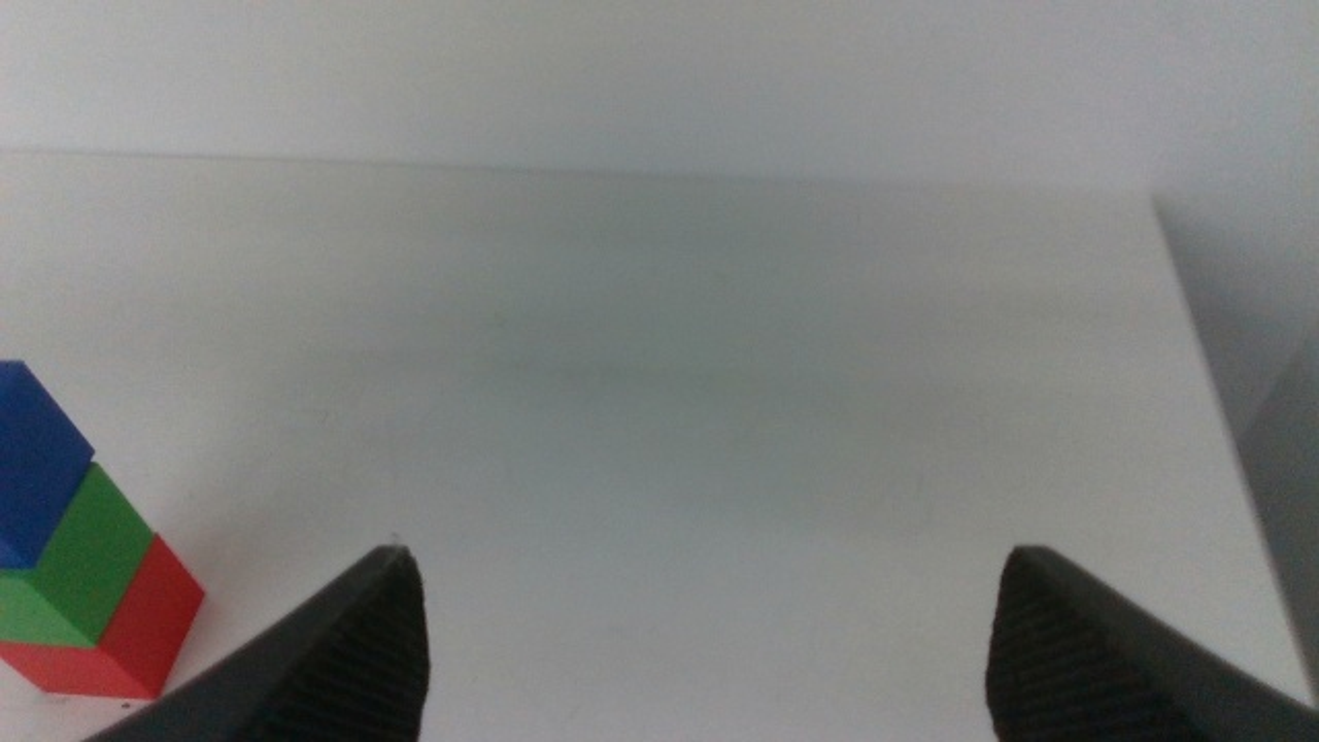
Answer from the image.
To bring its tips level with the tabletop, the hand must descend 0.275 metres.
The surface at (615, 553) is 0.000 metres above the tabletop.
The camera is 0.384 metres above the tabletop.
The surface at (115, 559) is 0.069 metres above the tabletop.
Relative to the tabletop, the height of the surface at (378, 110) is 0.033 metres.
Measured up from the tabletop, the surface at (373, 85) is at 0.053 metres.
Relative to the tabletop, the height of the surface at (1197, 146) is 0.050 metres.
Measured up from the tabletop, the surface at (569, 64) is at 0.078 metres.
